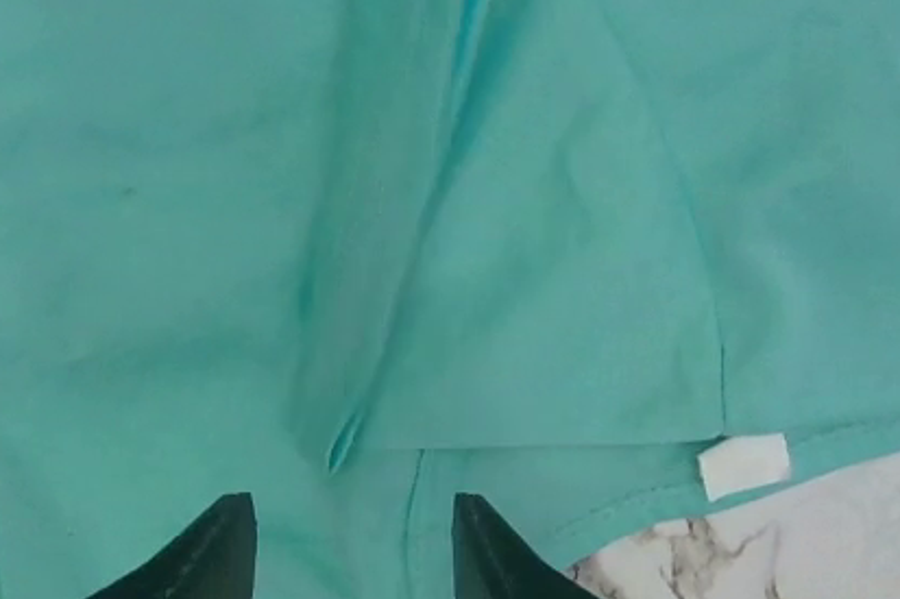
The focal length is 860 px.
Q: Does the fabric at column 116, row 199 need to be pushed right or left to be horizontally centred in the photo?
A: right
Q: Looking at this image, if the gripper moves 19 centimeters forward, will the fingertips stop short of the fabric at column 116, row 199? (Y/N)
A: N
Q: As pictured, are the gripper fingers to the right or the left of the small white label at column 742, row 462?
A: left
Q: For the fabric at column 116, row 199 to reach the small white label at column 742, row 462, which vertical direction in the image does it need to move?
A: down
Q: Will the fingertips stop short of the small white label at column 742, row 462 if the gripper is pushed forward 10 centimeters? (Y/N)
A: N
